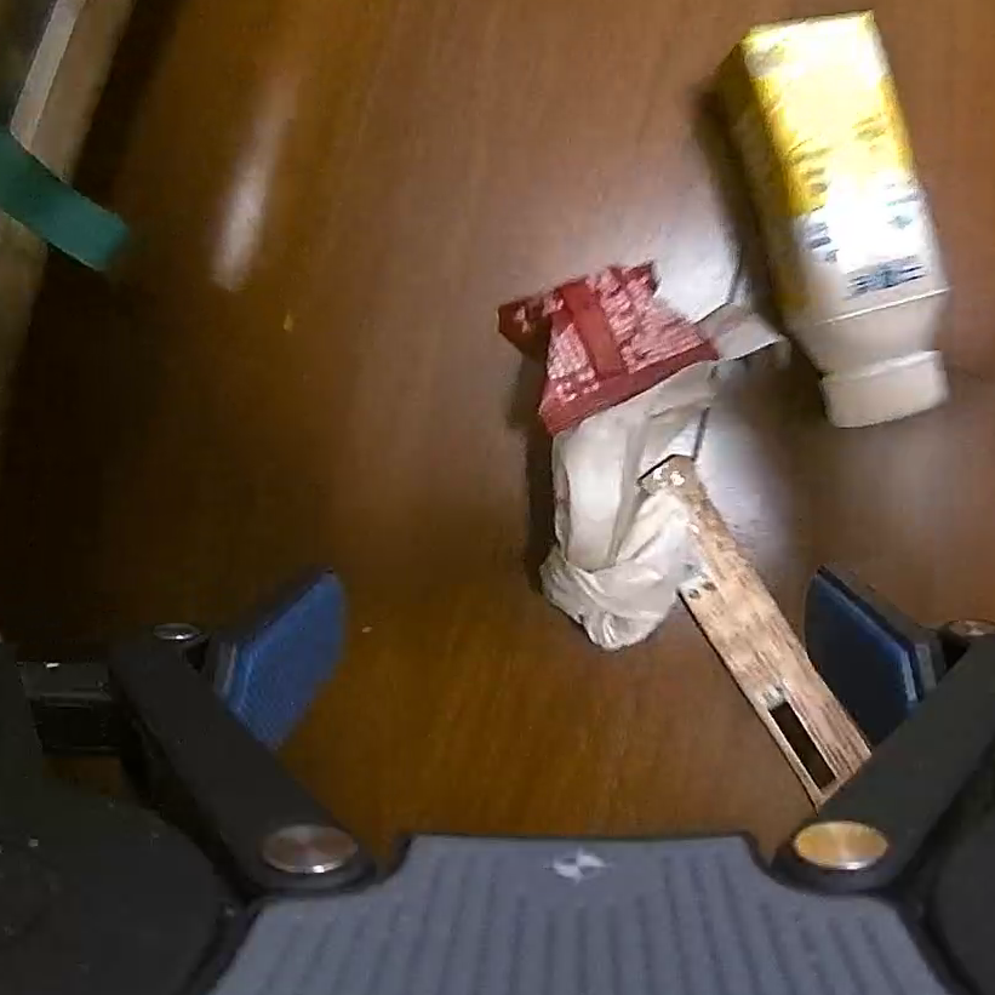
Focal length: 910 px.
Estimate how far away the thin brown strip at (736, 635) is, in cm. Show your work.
Actual span: about 2.7 cm
Endpoints: (713, 650), (779, 609)
Span in the image = sqrt((779 - 713)^2 + (650 - 609)^2) = 78 px
Depth = focal length * actual span / span in the image = 910 * 2.7 / 78 = 31.5 cm
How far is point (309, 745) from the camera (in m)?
0.30
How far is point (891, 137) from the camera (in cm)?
27.1
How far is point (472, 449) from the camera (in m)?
0.31
